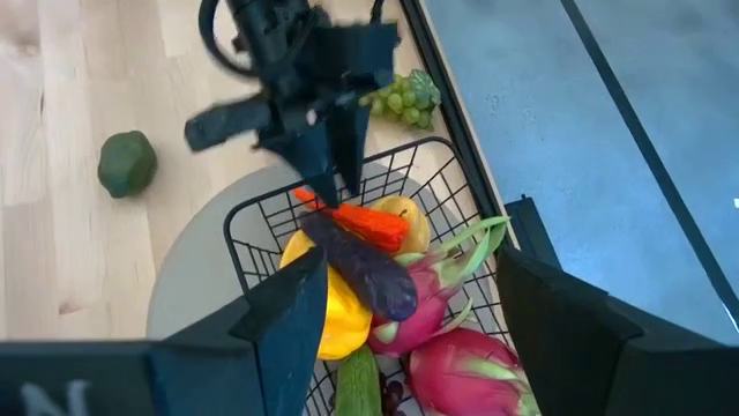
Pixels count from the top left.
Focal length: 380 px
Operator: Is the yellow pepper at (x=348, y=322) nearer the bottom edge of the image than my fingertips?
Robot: Yes.
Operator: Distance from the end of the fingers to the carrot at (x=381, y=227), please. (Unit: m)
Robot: 0.241 m from the fingertips.
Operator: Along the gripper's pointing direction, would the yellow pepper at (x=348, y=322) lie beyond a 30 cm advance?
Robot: no
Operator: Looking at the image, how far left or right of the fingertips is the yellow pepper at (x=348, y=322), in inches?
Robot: Looks like 1.0 in to the left.
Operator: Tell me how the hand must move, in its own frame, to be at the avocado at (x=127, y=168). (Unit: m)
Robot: The hand-frame displacement from the fingertips to the avocado at (x=127, y=168) is 0.265 m to the left, 0.046 m down and 0.288 m forward.
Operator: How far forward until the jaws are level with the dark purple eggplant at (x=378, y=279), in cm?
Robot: About 15.7 cm, forward only.
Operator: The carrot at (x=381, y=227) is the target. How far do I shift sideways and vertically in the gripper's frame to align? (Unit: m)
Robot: The in-plane displacement from the gripper axis to the carrot at (x=381, y=227) amounts to 0.003 m to the right and 0.086 m down.
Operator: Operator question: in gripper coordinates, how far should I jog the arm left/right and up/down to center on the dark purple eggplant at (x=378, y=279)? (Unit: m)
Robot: It's 0.001 m to the left and 0.100 m down in the gripper's frame.
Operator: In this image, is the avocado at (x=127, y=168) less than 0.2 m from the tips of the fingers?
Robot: no
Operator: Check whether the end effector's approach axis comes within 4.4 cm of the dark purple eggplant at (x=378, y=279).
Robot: no
